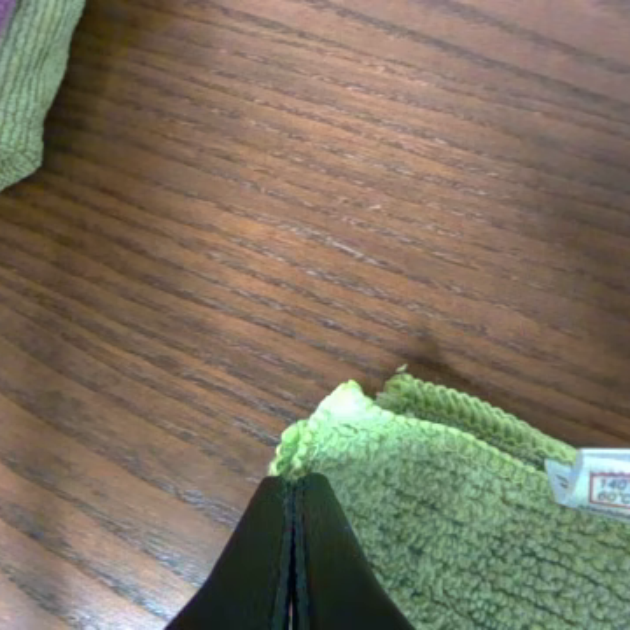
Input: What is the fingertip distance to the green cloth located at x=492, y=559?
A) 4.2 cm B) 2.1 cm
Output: A
